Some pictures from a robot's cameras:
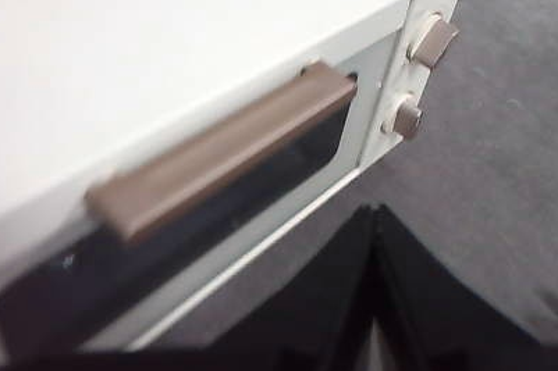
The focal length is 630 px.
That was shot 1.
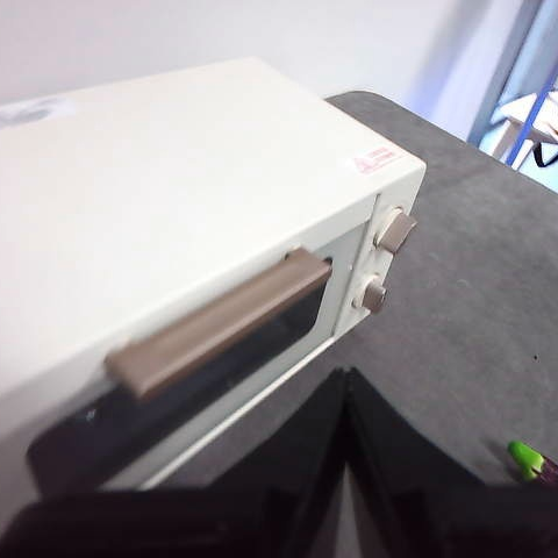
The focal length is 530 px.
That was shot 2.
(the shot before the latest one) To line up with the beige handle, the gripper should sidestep left.
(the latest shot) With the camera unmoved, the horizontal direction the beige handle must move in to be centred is right.
